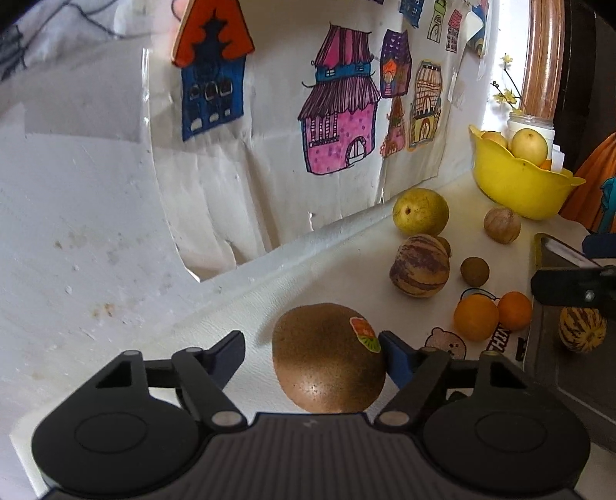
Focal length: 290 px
the surface at (150, 482) z distance from camera (cm)	3.5
depth to the tabletop near (316, 262) (cm)	24.0
camera range to the kiwi near (327, 362) (cm)	11.4
the surface at (400, 296) camera distance (cm)	21.9
3D distance between the kiwi near (327, 362) and the tabletop near (316, 262) (cm)	13.3
farther from camera (the surface at (207, 241) vs the surface at (342, 235))	surface at (342, 235)
the surface at (513, 339) z distance from camera (cm)	18.5
the surface at (285, 359) depth (cm)	11.9
